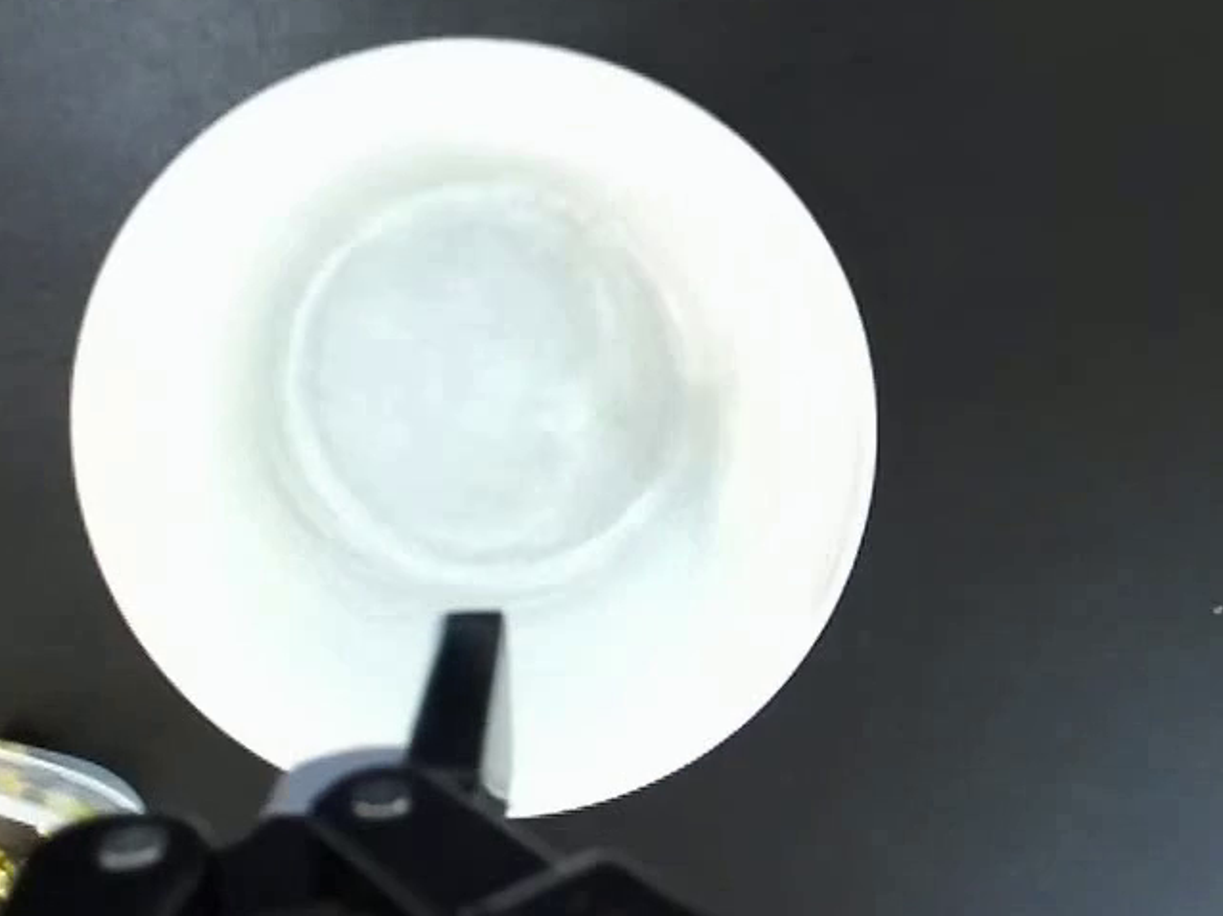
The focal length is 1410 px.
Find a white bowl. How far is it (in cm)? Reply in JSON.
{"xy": [478, 378], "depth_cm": 35.7}
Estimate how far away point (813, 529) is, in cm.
31.1
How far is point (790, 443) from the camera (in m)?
0.317
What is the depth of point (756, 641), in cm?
32.2
